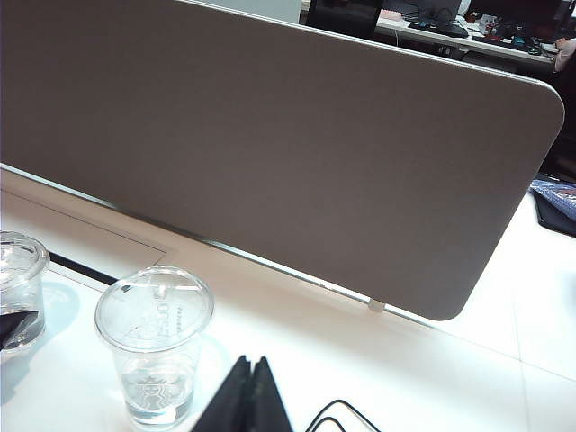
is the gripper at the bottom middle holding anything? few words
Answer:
No, nothing visible in it
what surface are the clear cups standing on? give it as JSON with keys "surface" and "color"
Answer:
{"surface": "desk", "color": "white"}
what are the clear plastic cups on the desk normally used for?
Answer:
They're normally used for holding drinks.
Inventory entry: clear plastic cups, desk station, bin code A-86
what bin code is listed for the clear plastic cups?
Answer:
A-86
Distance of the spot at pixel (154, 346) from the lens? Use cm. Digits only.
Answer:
31.8
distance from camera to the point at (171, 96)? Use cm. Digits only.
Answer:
52.2
